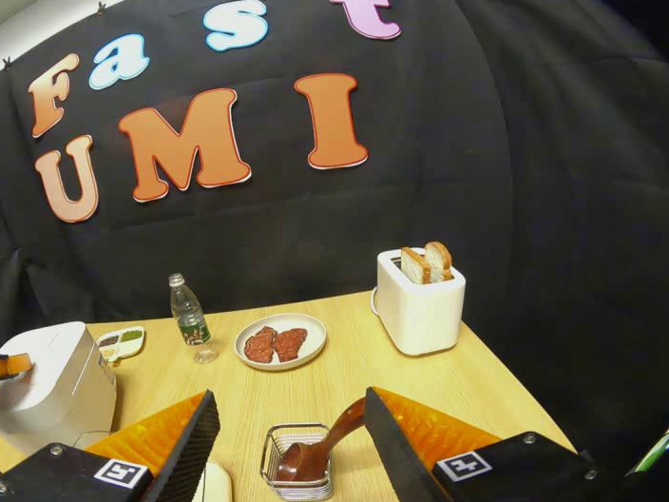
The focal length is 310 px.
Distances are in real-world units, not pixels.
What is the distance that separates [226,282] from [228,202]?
272 mm

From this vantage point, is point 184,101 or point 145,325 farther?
point 145,325

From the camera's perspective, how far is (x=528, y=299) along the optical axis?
801mm

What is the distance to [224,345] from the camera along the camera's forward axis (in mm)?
634

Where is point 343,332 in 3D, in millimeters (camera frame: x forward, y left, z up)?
(639, -23, -198)

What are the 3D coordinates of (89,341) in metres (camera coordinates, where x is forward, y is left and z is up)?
(0.386, 0.423, -0.183)

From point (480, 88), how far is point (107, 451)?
1081 mm

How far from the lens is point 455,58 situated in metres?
0.698

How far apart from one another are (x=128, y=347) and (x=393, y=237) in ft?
2.628

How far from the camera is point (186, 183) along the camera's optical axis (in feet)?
2.436

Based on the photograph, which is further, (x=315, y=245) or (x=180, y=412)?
(x=315, y=245)

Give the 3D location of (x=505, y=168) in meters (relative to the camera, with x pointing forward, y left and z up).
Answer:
(0.826, -0.550, 0.291)

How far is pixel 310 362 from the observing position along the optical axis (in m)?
0.544

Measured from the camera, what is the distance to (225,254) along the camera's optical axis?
32.47 inches

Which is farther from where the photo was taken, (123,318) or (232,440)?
(123,318)

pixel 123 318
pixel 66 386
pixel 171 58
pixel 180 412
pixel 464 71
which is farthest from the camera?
pixel 123 318

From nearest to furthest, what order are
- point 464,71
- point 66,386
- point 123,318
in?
1. point 66,386
2. point 464,71
3. point 123,318

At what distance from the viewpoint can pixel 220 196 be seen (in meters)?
0.769

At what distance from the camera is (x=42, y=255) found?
0.747 m

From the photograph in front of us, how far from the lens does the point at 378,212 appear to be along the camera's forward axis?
836mm

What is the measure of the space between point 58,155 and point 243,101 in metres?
0.662

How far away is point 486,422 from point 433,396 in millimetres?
103

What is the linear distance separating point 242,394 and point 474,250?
0.795m
